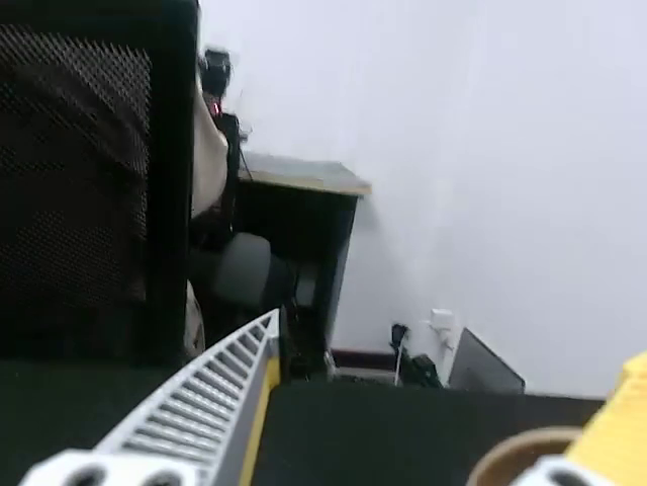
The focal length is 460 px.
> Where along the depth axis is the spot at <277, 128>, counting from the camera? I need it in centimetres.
159.2 centimetres.
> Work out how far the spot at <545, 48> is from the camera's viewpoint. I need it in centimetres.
106.6 centimetres.
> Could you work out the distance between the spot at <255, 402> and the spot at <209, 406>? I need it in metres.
0.014 metres.
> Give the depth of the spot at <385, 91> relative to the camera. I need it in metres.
1.484 metres.
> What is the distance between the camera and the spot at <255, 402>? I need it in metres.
0.104 metres.
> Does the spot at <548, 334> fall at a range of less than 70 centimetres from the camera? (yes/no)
No.
